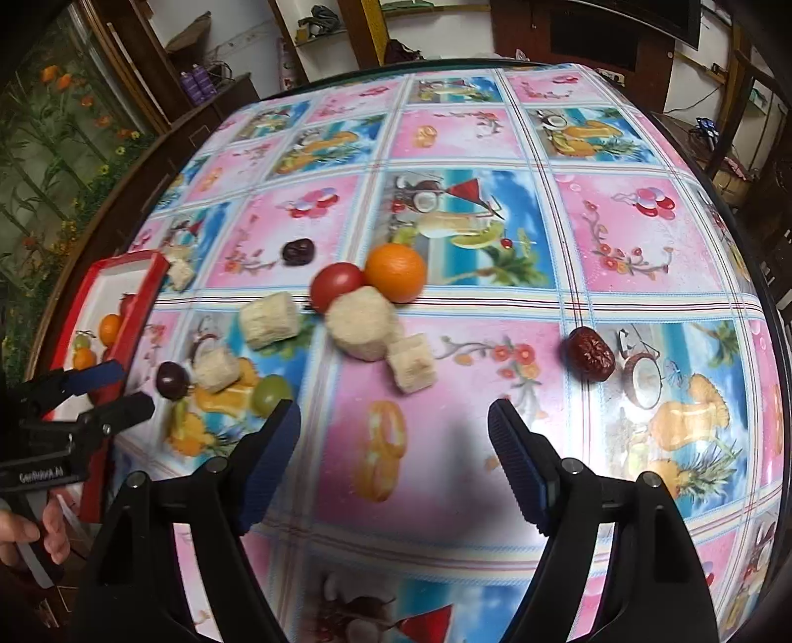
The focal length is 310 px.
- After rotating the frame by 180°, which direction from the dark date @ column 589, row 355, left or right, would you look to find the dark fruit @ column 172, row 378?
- right
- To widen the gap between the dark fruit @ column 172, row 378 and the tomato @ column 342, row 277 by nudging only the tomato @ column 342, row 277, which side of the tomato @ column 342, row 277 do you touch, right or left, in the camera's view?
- left
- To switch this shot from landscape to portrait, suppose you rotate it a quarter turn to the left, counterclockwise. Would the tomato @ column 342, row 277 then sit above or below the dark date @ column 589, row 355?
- below
